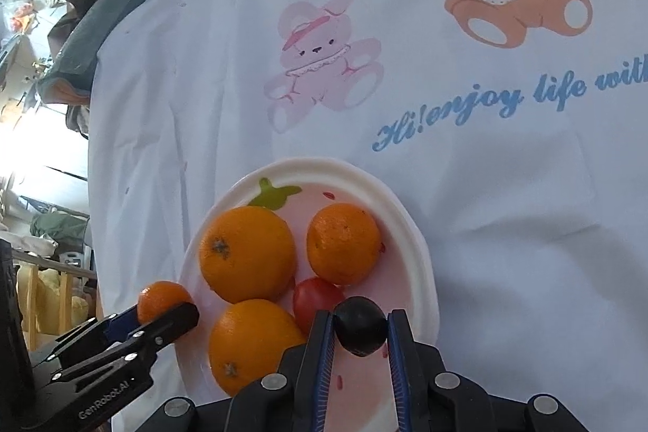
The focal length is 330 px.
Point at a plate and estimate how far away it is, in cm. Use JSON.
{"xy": [295, 188], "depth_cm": 21.2}
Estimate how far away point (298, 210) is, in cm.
21.2
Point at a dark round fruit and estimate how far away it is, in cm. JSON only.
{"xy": [360, 321], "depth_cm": 11.9}
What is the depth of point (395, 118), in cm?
19.3
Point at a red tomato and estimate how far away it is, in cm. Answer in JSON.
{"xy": [313, 295], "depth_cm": 17.1}
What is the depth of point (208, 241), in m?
0.182
